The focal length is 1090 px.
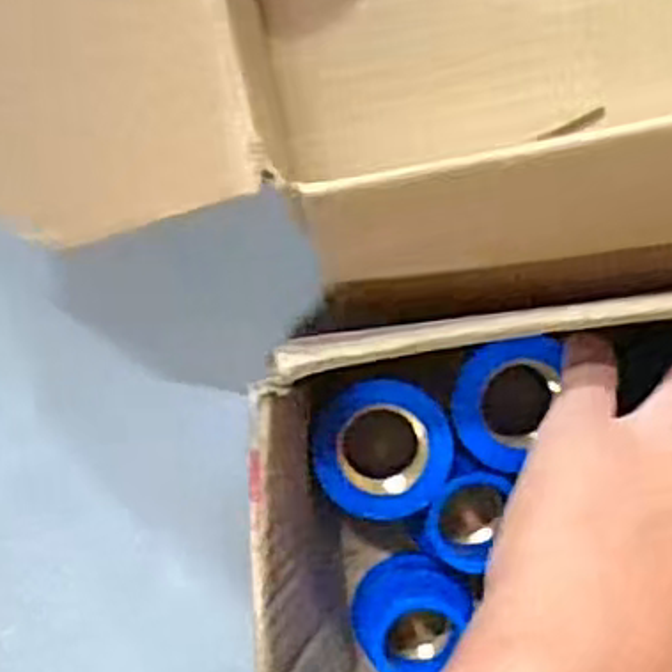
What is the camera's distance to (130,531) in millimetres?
382

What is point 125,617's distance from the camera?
381 millimetres

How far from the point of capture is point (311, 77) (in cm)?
37.2

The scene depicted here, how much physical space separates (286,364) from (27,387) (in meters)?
0.137

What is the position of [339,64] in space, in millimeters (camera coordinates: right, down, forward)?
(2, -87, 373)

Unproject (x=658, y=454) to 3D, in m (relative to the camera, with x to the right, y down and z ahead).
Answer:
(0.083, 0.031, 0.277)

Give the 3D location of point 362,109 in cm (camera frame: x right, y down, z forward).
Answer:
(0.9, -7.3, 37.2)

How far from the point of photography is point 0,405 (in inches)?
14.96

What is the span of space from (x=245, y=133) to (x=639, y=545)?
0.133 meters

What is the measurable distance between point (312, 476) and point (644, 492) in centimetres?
10.7

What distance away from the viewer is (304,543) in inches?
12.54

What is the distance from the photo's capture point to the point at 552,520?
25.9 cm

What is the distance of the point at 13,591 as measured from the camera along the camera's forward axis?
1.258 ft

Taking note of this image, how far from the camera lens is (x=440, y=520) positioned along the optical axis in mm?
334

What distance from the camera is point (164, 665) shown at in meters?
0.378
